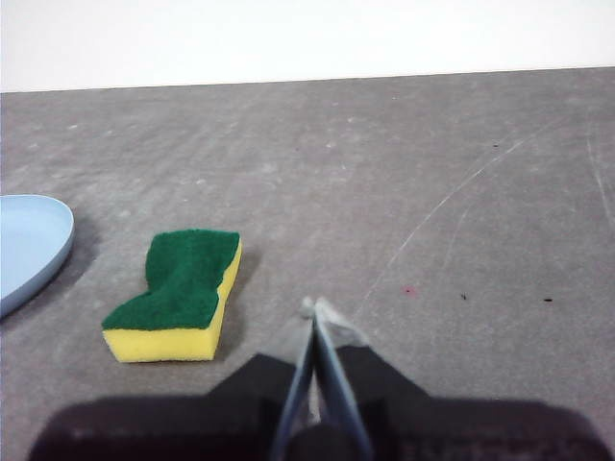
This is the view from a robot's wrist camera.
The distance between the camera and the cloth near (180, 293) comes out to 274 mm.
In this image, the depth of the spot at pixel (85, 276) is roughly 356 mm.
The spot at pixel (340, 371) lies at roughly 89 mm from the camera.
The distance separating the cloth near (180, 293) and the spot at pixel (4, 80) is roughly 856 mm.
